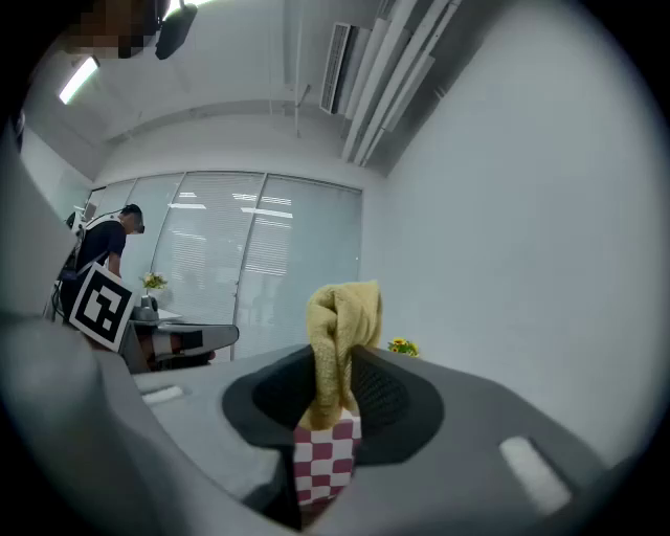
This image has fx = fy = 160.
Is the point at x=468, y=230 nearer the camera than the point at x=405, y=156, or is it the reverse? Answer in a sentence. For the point at x=468, y=230 versus the point at x=405, y=156, closer to the camera is the point at x=468, y=230.
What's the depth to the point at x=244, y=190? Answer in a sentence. Seen from the camera, the point at x=244, y=190 lies at a depth of 4.6 feet.
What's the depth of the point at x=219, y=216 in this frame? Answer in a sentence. The camera sees the point at x=219, y=216 at a depth of 4.3 feet.
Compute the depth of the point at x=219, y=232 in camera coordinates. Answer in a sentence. From where the picture was taken, the point at x=219, y=232 is about 4.2 feet away.
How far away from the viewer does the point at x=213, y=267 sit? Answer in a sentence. Relative to the camera, the point at x=213, y=267 sits at a depth of 4.0 feet.
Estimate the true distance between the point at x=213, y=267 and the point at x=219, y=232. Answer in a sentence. As the crow flies, the point at x=213, y=267 to the point at x=219, y=232 is 1.1 feet.
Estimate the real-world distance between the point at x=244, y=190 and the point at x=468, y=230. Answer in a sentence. Measured in 3D, the distance from the point at x=244, y=190 to the point at x=468, y=230 is 6.2 feet.
